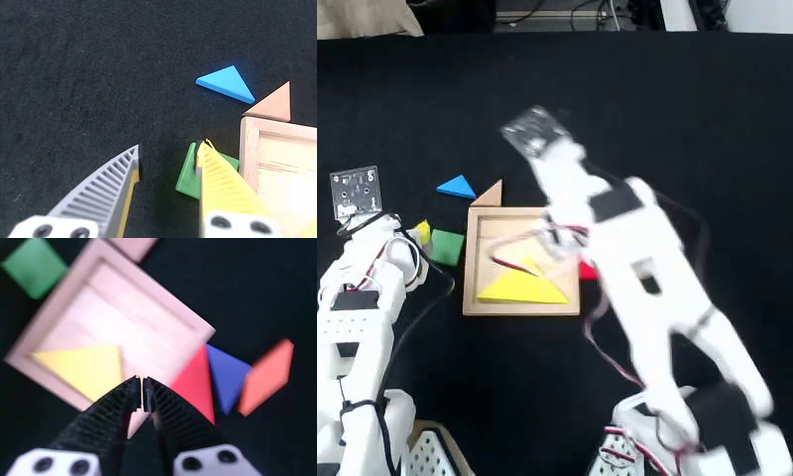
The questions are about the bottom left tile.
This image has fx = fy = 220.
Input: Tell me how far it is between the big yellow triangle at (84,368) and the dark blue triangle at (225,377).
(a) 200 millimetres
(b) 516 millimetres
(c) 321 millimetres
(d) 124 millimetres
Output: (d) 124 millimetres
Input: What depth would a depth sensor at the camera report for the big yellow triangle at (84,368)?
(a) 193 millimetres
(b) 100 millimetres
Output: (a) 193 millimetres
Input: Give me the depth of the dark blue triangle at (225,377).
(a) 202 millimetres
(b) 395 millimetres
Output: (a) 202 millimetres
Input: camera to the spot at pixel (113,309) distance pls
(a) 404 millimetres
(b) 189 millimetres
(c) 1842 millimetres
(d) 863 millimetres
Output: (b) 189 millimetres
